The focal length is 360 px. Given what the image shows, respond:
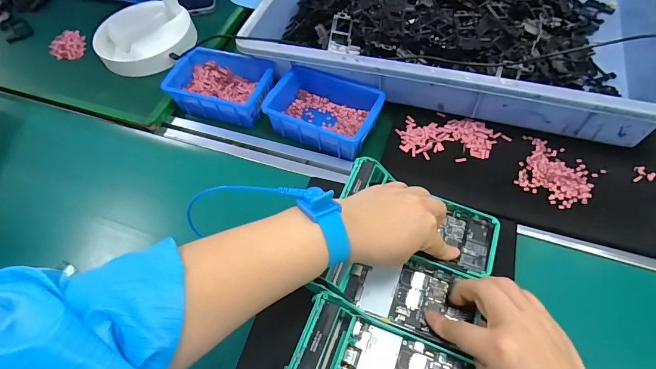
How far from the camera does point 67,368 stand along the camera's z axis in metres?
0.173

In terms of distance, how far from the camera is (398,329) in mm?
346

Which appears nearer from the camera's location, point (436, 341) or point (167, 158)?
point (436, 341)

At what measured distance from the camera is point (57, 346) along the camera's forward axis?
173 mm

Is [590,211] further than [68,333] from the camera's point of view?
Yes

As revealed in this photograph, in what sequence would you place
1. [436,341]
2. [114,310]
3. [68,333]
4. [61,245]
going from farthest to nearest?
[61,245] > [436,341] > [114,310] > [68,333]

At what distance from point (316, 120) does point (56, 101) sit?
41.9cm

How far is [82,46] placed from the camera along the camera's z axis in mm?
602

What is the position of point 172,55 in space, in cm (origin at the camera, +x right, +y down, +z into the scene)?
(-23.9, -19.8, 55.1)

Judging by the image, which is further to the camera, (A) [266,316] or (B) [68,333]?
(A) [266,316]

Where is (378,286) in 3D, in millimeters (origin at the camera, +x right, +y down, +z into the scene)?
(53, 106, 374)

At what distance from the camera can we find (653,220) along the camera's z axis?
1.315ft

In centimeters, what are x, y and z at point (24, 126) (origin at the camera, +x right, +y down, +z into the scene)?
(-46.0, -8.7, 54.6)

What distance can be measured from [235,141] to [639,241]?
508 millimetres

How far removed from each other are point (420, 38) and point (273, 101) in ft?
0.716

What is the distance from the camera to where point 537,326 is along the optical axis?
0.282 metres

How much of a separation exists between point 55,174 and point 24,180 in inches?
1.72

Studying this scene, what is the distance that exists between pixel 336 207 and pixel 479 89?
26.3 centimetres

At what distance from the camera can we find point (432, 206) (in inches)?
13.34

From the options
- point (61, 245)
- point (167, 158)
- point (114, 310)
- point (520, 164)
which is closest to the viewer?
point (114, 310)

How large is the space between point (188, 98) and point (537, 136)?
0.477 m

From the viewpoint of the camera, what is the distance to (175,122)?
54.2 centimetres

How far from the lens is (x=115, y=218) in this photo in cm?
65.1
